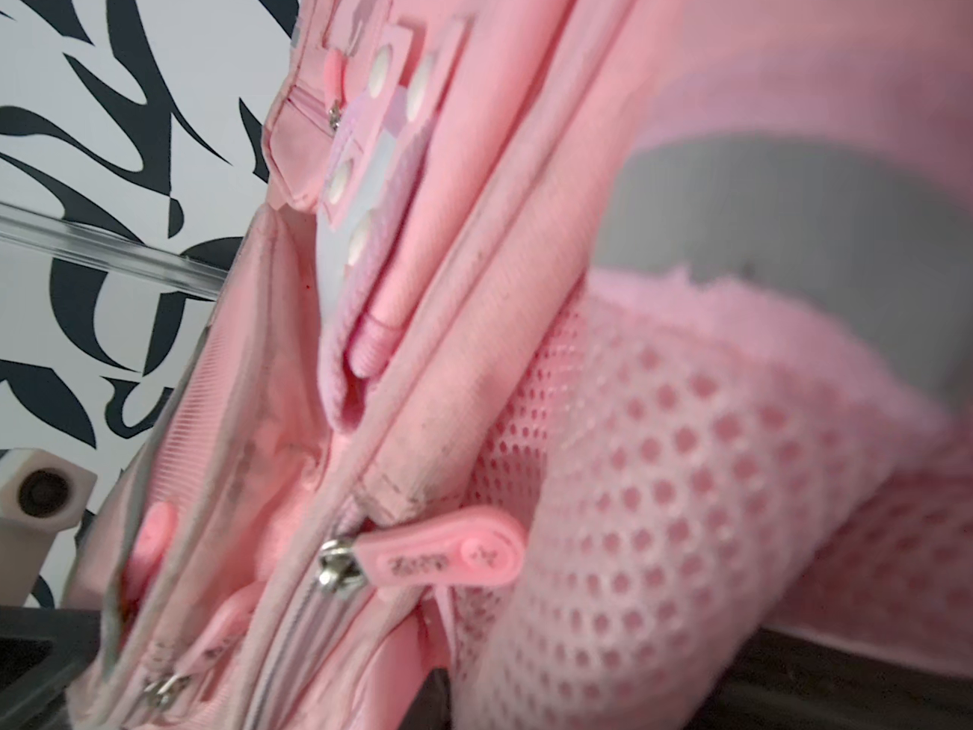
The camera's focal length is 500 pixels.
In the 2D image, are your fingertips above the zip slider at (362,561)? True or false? false
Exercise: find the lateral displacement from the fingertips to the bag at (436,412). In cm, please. left 1.5 cm
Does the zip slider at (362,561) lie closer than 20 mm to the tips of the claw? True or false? false
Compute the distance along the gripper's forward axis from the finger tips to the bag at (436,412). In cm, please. 1.3 cm
